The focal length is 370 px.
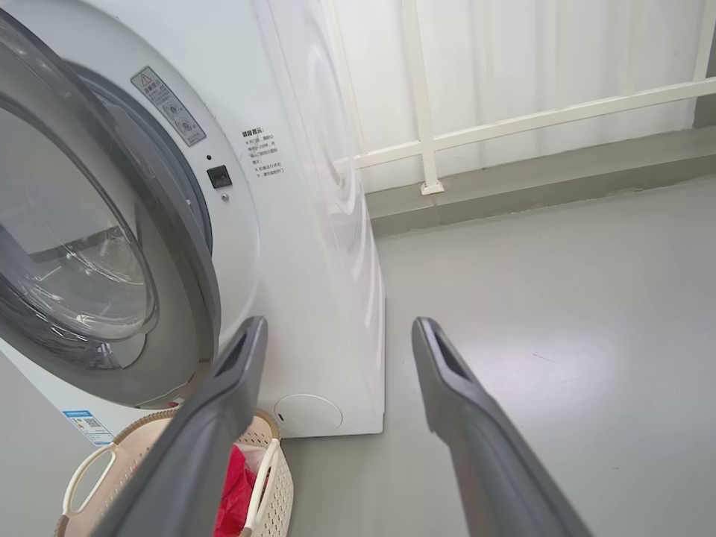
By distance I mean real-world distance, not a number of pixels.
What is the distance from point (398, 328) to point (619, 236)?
1.829 feet

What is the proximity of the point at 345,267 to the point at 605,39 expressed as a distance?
105.4 centimetres

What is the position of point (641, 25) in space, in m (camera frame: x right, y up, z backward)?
(0.730, 0.627, -0.973)

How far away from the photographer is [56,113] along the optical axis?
22.2 cm

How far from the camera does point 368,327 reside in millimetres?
571

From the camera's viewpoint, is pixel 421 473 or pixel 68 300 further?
pixel 421 473

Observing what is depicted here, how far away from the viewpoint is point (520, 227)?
1.006 m

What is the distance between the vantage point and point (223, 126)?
1.081 feet

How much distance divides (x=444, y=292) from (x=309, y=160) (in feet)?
1.859

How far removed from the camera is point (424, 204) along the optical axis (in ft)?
3.658

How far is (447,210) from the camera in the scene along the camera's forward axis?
3.619ft

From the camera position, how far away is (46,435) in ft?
2.433

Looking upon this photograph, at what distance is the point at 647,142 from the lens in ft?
3.687

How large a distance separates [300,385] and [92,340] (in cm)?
28.3

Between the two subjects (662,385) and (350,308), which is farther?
(662,385)

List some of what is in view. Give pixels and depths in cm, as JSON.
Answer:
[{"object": "white railing", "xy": [521, 120], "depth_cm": 107.4}]

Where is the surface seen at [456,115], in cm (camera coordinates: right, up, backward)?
(29.1, 45.8, -112.3)

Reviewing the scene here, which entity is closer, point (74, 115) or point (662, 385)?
point (74, 115)
